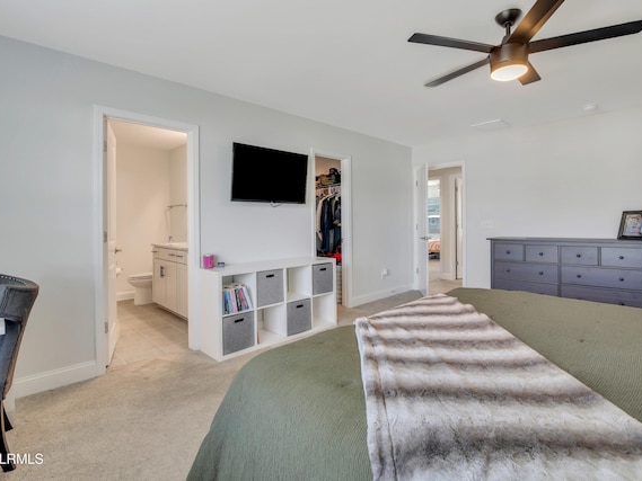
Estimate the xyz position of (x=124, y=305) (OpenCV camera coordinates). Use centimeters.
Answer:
(-278, 93, 453)

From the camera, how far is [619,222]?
11.9 ft

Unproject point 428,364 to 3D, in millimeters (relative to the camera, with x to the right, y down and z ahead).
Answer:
(328, 382, 1003)

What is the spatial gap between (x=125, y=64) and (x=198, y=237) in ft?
4.79

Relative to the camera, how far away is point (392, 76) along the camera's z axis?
274 cm

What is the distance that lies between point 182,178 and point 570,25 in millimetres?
4705

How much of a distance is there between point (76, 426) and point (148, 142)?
13.0ft

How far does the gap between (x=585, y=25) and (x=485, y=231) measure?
2884mm

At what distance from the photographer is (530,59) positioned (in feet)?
8.29

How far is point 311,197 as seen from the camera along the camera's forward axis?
152 inches

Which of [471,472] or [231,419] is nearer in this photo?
[471,472]

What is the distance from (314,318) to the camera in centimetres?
375

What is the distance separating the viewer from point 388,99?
327 cm

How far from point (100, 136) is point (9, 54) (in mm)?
673

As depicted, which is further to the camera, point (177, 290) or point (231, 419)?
point (177, 290)

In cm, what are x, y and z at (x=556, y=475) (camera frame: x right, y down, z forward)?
(42, 42, 59)

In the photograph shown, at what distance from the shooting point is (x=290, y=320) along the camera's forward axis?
3201mm

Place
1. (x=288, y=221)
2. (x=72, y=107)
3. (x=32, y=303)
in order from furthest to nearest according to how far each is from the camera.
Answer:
(x=288, y=221)
(x=72, y=107)
(x=32, y=303)

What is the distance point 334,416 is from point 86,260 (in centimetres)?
237

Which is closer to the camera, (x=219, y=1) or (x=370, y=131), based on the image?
(x=219, y=1)

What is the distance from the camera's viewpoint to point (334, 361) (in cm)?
111

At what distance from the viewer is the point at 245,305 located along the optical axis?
113 inches

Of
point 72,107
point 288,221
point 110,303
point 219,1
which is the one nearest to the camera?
point 219,1
